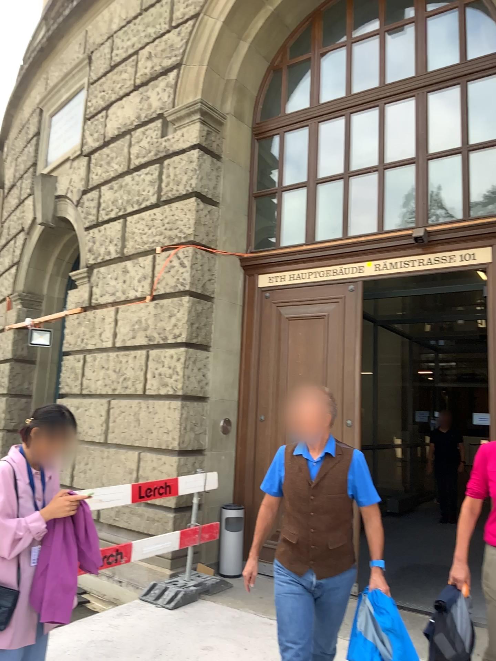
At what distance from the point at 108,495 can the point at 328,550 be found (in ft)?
6.60

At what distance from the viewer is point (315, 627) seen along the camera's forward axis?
2592 mm

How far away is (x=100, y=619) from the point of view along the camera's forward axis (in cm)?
406

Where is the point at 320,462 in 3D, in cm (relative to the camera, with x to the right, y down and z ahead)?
(35, 65, 269)

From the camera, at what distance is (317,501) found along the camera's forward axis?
2641mm

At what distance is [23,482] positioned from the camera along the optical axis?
7.42 ft

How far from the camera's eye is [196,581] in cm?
481

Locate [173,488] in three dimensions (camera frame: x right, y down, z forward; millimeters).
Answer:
(-622, 1307, 4508)

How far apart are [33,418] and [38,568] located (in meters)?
0.59

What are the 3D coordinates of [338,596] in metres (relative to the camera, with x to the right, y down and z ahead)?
(0.43, 1.30, 2.68)

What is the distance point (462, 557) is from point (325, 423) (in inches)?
38.4

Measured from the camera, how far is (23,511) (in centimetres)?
223

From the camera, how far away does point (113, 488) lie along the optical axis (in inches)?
164

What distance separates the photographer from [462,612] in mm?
2686

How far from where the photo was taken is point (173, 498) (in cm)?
450

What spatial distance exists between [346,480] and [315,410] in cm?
37
